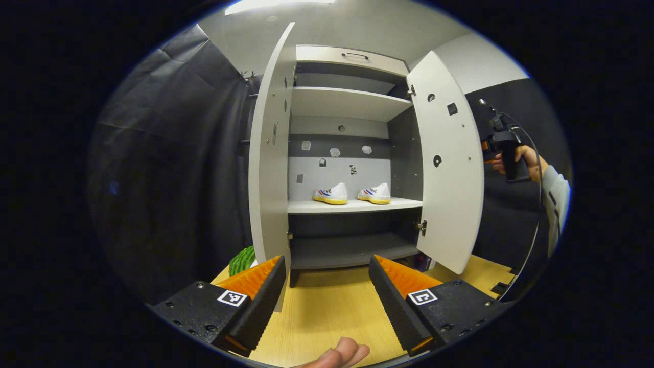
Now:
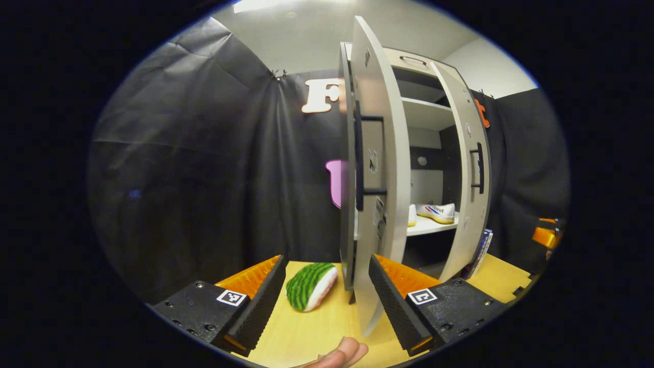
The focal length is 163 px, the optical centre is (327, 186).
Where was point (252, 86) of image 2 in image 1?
[218, 86]
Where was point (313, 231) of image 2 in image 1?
hidden
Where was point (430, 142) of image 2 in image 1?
[377, 133]
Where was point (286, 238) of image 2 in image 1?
[243, 228]
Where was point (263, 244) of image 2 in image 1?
[219, 229]
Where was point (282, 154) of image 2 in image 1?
[241, 147]
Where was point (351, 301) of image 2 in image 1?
[292, 285]
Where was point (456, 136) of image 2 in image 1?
[400, 124]
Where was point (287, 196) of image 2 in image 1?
[243, 186]
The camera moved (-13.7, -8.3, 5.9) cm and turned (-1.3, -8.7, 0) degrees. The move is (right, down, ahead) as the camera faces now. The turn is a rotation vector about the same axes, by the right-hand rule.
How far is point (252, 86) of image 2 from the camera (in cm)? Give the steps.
In image 1: (218, 86)
Lens distortion: too large to triangulate
Estimated depth: about 61.0 cm
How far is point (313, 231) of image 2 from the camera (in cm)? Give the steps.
In image 1: hidden, so can't triangulate
Estimated depth: about 86.9 cm
